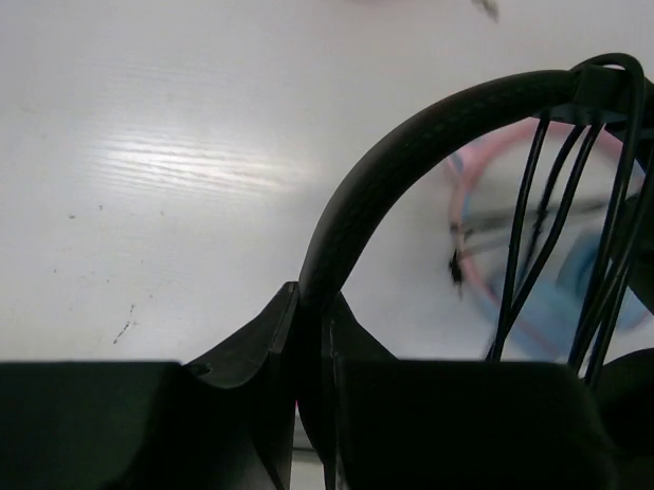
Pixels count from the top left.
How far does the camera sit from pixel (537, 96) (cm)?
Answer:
Roughly 10.8 cm
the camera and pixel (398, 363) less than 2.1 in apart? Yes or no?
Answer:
Yes
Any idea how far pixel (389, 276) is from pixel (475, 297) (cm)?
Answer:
Roughly 8.3 cm
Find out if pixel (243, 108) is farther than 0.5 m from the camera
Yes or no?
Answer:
No
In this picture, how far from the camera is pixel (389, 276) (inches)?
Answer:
Roughly 14.7 in
